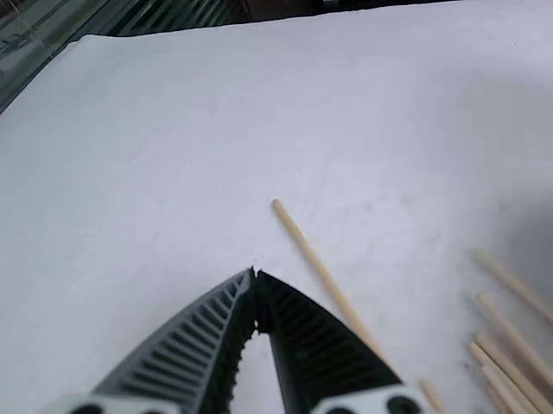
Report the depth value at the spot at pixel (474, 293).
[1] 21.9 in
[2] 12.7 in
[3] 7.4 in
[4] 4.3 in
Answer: 3
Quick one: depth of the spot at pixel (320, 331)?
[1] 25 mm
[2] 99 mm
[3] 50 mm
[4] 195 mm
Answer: 2
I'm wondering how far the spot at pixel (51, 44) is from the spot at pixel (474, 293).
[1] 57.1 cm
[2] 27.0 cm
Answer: 1
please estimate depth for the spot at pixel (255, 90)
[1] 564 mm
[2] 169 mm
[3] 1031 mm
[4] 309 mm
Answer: 4
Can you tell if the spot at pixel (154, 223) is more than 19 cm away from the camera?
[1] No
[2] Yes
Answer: 2
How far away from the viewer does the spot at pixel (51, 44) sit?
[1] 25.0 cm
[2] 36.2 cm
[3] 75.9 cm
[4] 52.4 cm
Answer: 4
